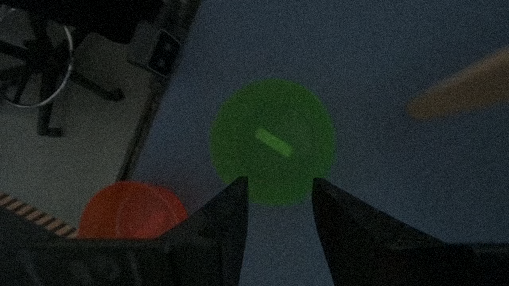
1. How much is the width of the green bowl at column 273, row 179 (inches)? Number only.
5.0
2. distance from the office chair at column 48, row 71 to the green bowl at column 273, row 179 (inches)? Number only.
52.5
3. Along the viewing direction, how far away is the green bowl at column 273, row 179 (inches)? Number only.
10.8
